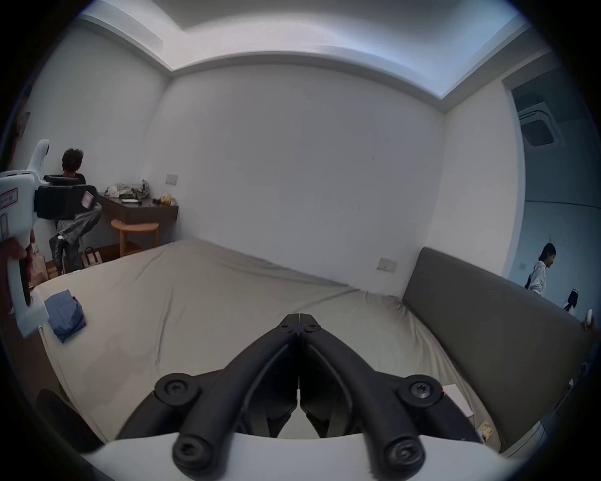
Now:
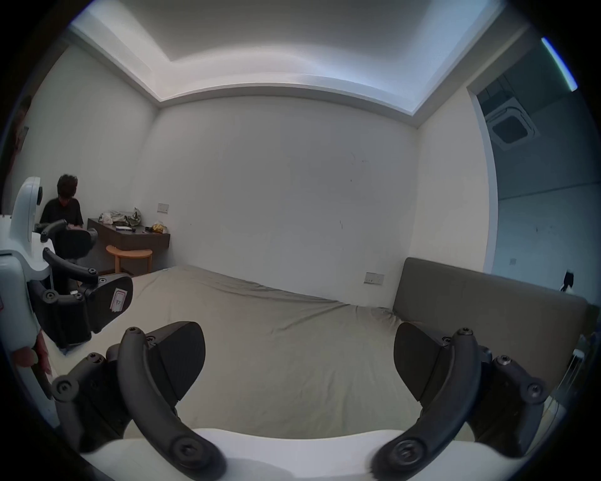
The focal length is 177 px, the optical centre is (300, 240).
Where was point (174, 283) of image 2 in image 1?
[180, 258]
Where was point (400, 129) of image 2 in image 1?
[427, 111]
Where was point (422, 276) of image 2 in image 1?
[437, 269]
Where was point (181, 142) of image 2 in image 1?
[192, 112]
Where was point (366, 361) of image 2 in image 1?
[373, 355]
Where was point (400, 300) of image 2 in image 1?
[412, 291]
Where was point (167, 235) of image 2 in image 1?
[175, 207]
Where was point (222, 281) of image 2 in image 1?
[230, 257]
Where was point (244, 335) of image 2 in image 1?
[250, 318]
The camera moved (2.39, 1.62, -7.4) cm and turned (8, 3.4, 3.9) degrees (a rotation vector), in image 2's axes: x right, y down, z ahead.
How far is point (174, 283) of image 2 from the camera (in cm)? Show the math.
Match in image 1: (180, 258)
Lens distortion: too large to triangulate
Estimated depth ≈ 100.5 cm
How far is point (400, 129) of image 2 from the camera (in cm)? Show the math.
Match in image 1: (427, 111)
Lens distortion: too large to triangulate
Estimated depth ≈ 140.0 cm
